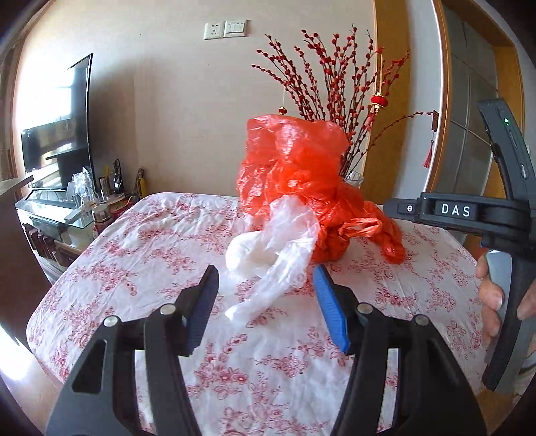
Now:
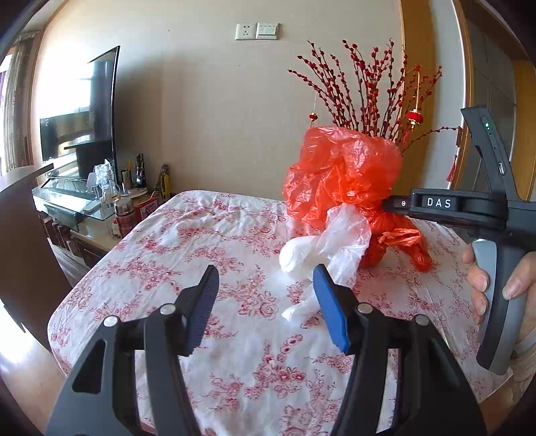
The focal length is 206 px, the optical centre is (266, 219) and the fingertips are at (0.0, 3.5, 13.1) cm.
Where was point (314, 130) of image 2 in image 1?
[252, 121]
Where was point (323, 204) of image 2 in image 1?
[272, 197]
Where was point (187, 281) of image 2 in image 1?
[142, 281]
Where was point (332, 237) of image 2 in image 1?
[277, 231]
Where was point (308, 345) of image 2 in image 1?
[252, 346]
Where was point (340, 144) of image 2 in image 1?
[275, 132]
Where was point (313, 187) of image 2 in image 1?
[263, 181]
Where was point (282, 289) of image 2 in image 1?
[230, 288]
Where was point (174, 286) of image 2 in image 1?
[130, 287]
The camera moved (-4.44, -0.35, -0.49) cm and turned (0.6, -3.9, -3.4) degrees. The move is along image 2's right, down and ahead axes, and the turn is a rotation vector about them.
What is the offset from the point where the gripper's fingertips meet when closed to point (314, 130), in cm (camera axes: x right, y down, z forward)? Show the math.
Same point in image 1: (252, 121)
Lens distortion: too large to triangulate
Depth ≈ 19.4 cm
Right of the camera ≈ 4.9 cm
Down from the camera ≈ -9.1 cm
From the fingertips = (right, down, depth) - fingertips = (4.9, -9.1, 19.4) - (0.0, 3.5, 13.1) = (4.9, -12.6, 6.3) cm
Is that point where the fingertips would close? no
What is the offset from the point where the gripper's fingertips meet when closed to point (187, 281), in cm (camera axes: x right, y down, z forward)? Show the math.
Same point in image 1: (142, 281)
Lens distortion: too large to triangulate
Depth ≈ 20.6 cm
Right of the camera ≈ -8.6 cm
Down from the camera ≈ 6.8 cm
From the fingertips = (right, down, depth) - fingertips = (-8.6, 6.8, 20.6) - (0.0, 3.5, 13.1) = (-8.6, 3.3, 7.5) cm
Is that point where the fingertips would close? no
